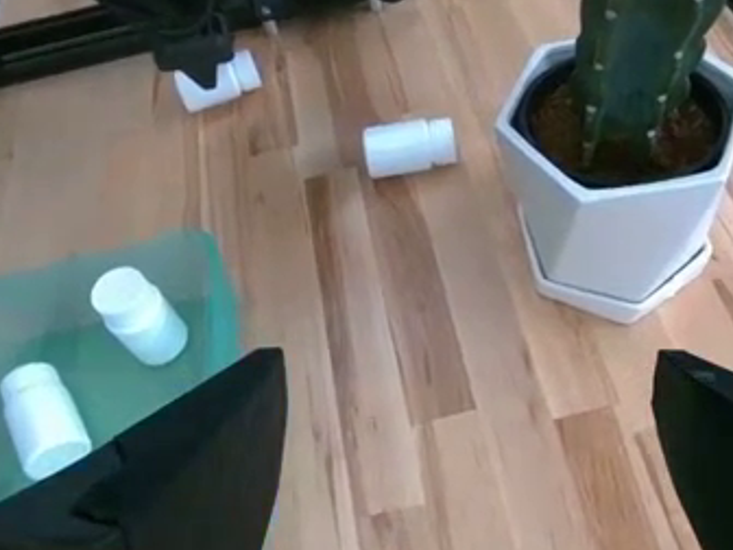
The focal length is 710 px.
Along the viewing direction, how far away is the surface at (644, 304) (cm)?
=> Measured from the camera, the surface at (644, 304) is 44.8 cm away.
Quick one: depth of the surface at (149, 118) (cm)?
=> The surface at (149, 118) lies at roughly 66.7 cm from the camera.
Which is nearer to the camera, would you say: the surface at (666, 57) or the surface at (343, 311)?
=> Out of the surface at (666, 57) and the surface at (343, 311), closest to the camera is the surface at (666, 57).
dist the surface at (644, 304) to the surface at (666, 57) (cm)?
=> A string stretched from the surface at (644, 304) to the surface at (666, 57) would measure 17.8 cm.
Is it the case that the surface at (101, 289) is closer to the camera than the surface at (83, 330)? (Y/N)
=> Y
depth from camera for the surface at (470, 112)
I need it in cm.
=> Seen from the camera, the surface at (470, 112) lies at a depth of 59.7 cm.
What is the true 3D distance from the surface at (101, 289) to the surface at (470, 112) (cm)?
=> Measured in 3D, the distance from the surface at (101, 289) to the surface at (470, 112) is 32.6 cm.
